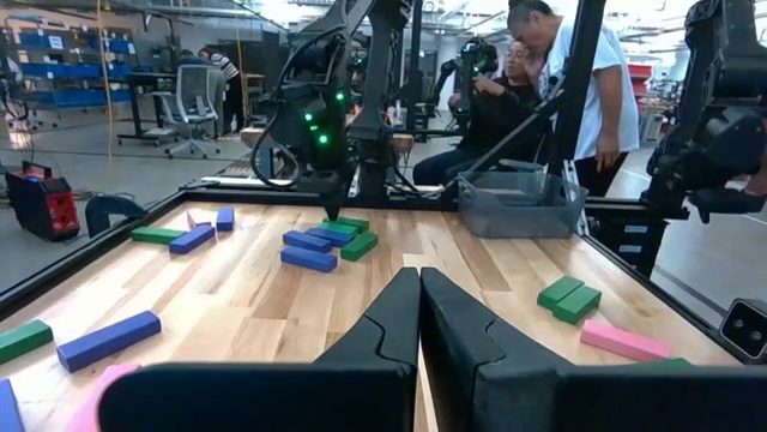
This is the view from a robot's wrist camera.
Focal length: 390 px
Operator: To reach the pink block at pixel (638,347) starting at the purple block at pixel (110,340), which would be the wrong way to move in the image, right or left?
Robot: left
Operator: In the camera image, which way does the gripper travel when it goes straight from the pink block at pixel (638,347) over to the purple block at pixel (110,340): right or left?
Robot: left
